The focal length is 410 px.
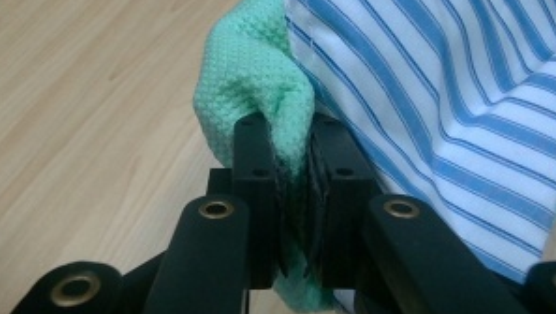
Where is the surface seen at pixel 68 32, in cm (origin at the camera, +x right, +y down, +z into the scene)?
(-17.5, -10.4, 32.7)

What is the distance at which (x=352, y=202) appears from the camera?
0.248 ft

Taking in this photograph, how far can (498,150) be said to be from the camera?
3.92 inches

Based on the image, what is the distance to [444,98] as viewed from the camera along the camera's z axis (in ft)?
0.335

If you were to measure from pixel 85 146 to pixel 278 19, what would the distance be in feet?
0.742

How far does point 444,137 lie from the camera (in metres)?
0.103

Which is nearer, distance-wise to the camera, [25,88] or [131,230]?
[131,230]

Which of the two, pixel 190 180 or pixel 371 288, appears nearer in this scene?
pixel 371 288

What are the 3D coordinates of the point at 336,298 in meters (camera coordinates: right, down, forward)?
(0.013, 0.032, 0.093)

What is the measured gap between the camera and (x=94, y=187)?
0.262 m

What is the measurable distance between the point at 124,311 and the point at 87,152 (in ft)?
0.798

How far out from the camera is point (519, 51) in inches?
4.44

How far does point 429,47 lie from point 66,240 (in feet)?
0.786

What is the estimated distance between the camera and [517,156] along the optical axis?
9.8cm

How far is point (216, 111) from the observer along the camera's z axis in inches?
3.65

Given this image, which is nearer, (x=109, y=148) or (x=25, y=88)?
(x=109, y=148)

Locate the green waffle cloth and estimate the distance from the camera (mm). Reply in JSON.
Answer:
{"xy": [257, 85], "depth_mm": 89}

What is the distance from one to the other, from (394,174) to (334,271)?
28mm
